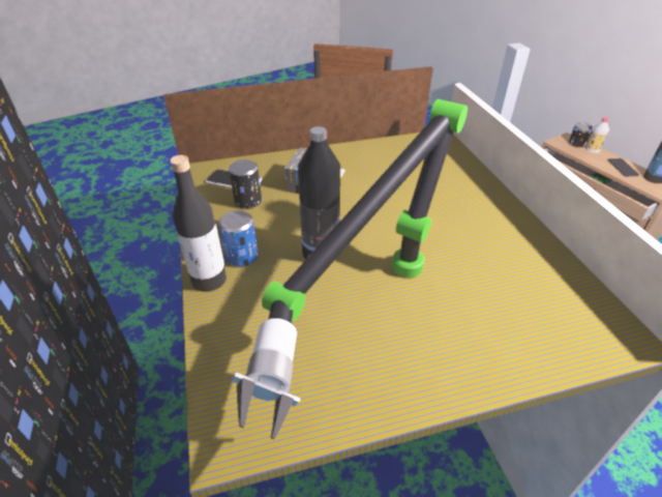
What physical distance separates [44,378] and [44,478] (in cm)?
21.6

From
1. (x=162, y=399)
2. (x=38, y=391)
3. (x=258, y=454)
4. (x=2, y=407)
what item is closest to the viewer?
(x=258, y=454)

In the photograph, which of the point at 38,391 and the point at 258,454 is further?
the point at 38,391

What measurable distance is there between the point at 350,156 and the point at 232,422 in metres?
0.894

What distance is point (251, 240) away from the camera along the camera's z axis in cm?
101.2

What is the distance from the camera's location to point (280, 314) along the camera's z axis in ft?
2.483

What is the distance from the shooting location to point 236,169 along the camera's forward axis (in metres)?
1.150

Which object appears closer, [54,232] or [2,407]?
[2,407]

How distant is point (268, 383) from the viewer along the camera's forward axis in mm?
659

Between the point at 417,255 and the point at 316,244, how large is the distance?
222 mm

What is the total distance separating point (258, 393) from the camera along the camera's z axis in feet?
2.217

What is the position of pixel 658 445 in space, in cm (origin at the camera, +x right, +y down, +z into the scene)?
(118.9, 71.6, 166.5)

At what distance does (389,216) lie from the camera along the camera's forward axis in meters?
1.183

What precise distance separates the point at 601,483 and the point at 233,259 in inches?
58.49

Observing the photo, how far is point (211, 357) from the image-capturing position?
85.8 cm

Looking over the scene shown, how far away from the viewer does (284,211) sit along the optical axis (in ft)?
3.936

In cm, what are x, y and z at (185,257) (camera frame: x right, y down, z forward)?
(-29.5, 1.8, 93.1)
